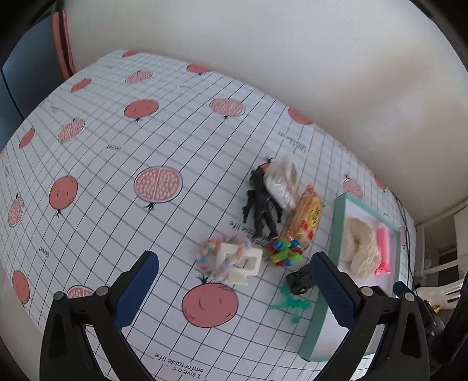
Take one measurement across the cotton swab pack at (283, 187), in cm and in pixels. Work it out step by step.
True size: about 7.8 cm
Edges: (275, 158), (291, 211)
Size in the image = sqrt((291 - 275)^2 + (211 - 158)^2) = 55 px
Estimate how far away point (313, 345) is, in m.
0.173
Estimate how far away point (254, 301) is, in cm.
21.0
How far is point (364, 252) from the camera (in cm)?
22.6
